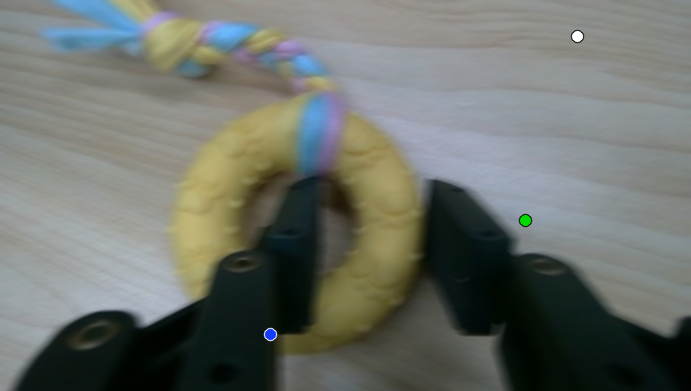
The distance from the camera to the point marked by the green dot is 11.2 centimeters.
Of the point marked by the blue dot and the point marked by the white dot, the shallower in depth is the point marked by the blue dot.
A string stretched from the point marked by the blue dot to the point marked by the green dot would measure 9.2 centimeters.
